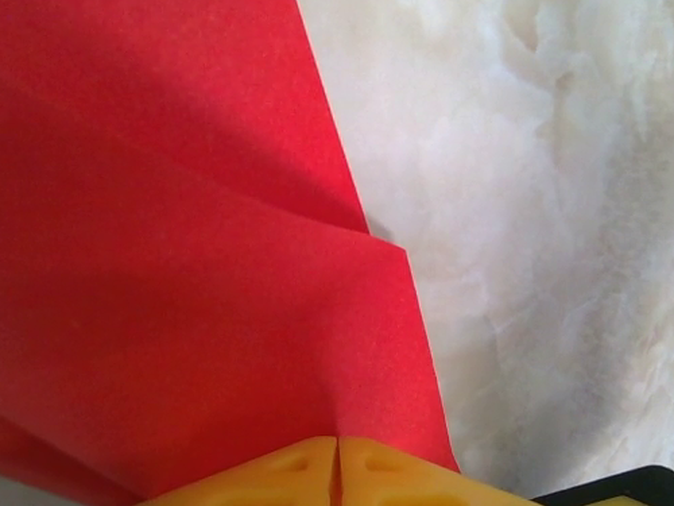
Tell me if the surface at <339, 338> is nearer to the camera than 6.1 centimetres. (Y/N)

N

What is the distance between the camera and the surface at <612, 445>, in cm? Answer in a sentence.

The surface at <612, 445> sits 19.1 centimetres from the camera.

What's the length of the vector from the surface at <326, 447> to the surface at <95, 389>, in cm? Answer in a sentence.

The distance separating the surface at <326, 447> and the surface at <95, 389> is roughly 3.7 centimetres.

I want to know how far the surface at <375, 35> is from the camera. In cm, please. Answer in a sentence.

The surface at <375, 35> is at a depth of 8.3 centimetres.

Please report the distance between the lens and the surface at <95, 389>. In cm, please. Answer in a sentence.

In camera coordinates, the surface at <95, 389> has a depth of 6.4 centimetres.

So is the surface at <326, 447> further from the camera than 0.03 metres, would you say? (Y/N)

Y

